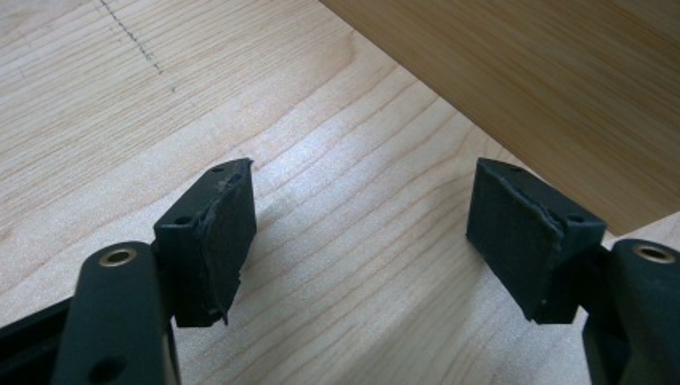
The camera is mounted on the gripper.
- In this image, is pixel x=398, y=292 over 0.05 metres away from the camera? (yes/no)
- Yes.
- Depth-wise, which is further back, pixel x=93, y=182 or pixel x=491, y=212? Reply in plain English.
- Of pixel x=93, y=182 and pixel x=491, y=212, the one with the larger depth is pixel x=93, y=182.
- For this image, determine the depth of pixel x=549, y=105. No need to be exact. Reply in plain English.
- In camera coordinates, pixel x=549, y=105 has a depth of 0.09 metres.
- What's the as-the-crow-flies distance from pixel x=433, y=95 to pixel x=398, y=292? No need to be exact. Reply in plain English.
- In the real scene, pixel x=433, y=95 and pixel x=398, y=292 are separated by 0.07 metres, point to point.
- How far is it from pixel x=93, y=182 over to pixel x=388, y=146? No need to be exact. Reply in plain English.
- The 3D distance between pixel x=93, y=182 and pixel x=388, y=146 comes to 0.10 metres.
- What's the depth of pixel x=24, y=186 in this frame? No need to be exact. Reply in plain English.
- Relative to the camera, pixel x=24, y=186 sits at a depth of 0.11 metres.
